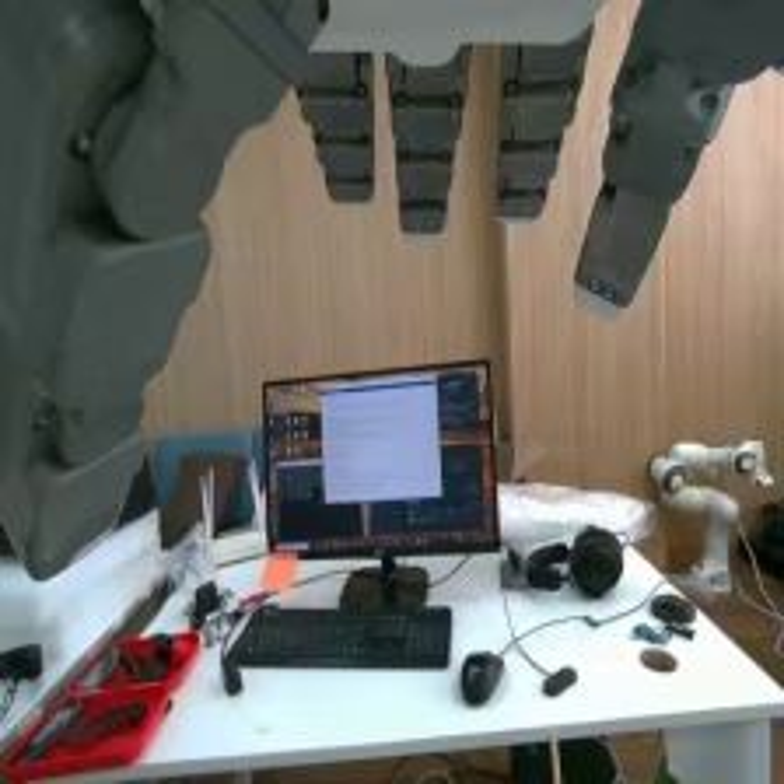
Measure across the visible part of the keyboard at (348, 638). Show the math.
Real size ≈ 43.3 cm
Opposite edges: (239, 638), (449, 638)
Apparent size = 449 − 239 = 210 px
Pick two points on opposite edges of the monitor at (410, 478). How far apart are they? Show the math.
Real size ≈ 53.4 cm
Opposite edges: (268, 487), (495, 474)
Apparent size = √((495 − 268)² + (487 − 474)²) = 227 px
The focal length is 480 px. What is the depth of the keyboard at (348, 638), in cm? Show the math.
Depth = focal length × real size ÷ apparent size = 480 × 43.3 ÷ 210 = 99.0 cm
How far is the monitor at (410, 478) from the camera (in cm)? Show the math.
Depth = focal length × real size ÷ apparent size = 480 × 53.4 ÷ 227 = 112.9 cm
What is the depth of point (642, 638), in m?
0.89
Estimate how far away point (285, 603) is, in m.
1.13
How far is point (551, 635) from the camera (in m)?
0.93
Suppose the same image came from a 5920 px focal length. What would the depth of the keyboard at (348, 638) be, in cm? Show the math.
Depth = focal length × real size ÷ apparent size = 5920 × 43.3 ÷ 210 = 1220.6 cm
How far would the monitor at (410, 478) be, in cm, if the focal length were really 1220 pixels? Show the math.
Depth = focal length × real size ÷ apparent size = 1220 × 53.4 ÷ 227 = 287.0 cm
